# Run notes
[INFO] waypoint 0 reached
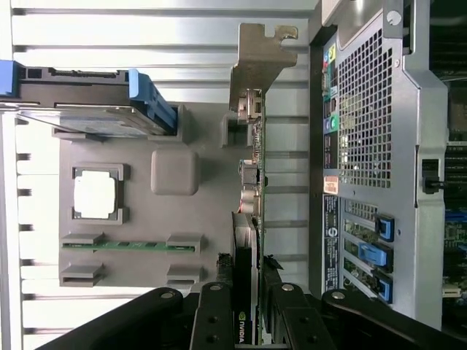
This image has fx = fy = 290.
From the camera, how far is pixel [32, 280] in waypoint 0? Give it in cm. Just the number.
32.8
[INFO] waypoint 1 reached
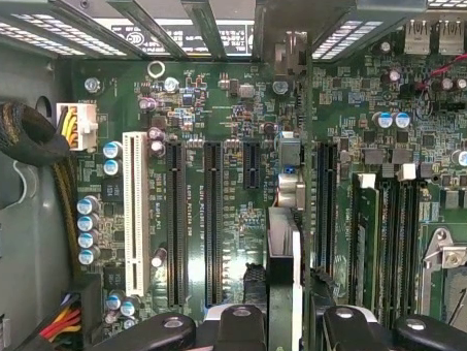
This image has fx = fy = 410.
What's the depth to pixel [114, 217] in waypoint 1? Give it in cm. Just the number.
22.9
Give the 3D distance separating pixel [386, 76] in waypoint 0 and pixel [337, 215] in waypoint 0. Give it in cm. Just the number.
16.5
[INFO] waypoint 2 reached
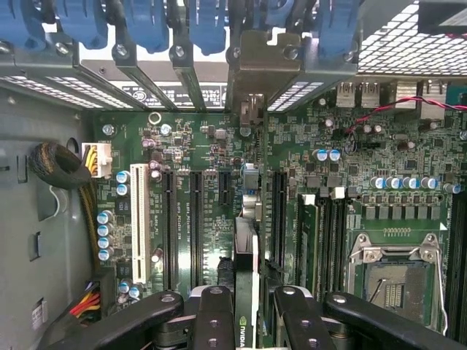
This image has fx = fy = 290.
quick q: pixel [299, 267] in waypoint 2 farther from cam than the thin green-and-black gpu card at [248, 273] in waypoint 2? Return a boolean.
true
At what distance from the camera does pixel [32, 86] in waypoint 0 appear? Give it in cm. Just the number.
16.7
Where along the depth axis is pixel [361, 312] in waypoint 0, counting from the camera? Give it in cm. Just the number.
9.0
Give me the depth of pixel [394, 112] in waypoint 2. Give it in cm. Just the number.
20.4
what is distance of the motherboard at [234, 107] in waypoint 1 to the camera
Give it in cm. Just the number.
22.0
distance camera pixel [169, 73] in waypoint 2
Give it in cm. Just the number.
11.8
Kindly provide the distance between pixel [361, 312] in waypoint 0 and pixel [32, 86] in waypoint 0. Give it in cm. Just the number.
20.0
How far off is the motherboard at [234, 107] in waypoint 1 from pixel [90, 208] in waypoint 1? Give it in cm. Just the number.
9.4
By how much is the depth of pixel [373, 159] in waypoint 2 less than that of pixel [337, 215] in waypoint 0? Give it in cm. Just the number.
9.7
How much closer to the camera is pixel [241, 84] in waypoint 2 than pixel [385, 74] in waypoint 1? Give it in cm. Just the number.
8.5
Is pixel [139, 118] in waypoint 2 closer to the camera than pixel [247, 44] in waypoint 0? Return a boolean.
false
